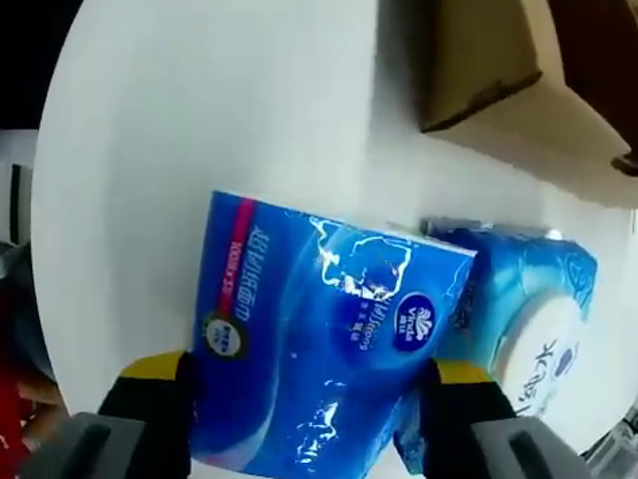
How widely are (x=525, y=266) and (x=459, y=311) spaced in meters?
0.04

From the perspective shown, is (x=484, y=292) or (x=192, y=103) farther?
(x=192, y=103)

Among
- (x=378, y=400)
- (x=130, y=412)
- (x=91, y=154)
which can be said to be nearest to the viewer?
(x=130, y=412)

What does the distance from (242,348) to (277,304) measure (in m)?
0.02

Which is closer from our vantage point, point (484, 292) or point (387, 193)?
point (484, 292)

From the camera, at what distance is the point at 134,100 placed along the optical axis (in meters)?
0.13

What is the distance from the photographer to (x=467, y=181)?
150mm

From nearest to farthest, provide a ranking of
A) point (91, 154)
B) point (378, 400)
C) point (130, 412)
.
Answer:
point (130, 412) → point (378, 400) → point (91, 154)

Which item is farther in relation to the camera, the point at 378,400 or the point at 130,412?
the point at 378,400

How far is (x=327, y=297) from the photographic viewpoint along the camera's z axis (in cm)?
7.6

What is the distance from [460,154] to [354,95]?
0.234 ft

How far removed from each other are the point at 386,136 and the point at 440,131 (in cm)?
3.1

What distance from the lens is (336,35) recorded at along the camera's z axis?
0.449 ft

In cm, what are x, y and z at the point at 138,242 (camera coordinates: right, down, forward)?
(-10.3, 0.2, 13.8)

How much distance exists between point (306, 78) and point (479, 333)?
15.2 centimetres

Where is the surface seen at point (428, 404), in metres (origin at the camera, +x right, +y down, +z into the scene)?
(0.036, 0.052, 0.075)

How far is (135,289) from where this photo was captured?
14.0 cm

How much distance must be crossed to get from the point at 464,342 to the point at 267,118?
5.72 inches

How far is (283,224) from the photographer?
7.6cm

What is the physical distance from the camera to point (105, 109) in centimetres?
12.8

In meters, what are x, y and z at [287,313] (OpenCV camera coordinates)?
(-0.009, 0.021, 0.078)

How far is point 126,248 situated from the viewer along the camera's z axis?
0.452 feet

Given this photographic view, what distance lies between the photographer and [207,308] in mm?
83
